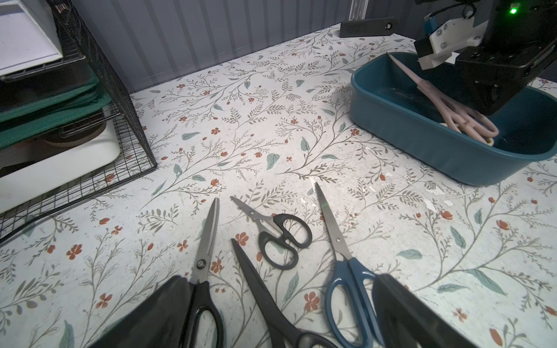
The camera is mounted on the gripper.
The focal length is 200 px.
From the wrist camera's point of view, how high or low is the shallow teal plastic storage box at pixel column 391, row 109 relative to the gripper's aim? Report lengths in centimeters.
Answer: Should be 4.3 centimetres up.
What's the camera depth reading for the small black-handled steel scissors at pixel column 277, row 220? Report lengths in centimeters.
Answer: Looks like 23.5 centimetres.
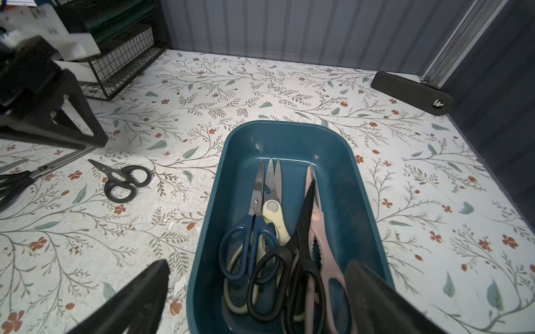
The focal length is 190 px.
What's the camera depth reading for the small black-handled steel scissors at pixel column 114, row 182? Report lengths in centimeters.
Answer: Looks like 27.9 centimetres.
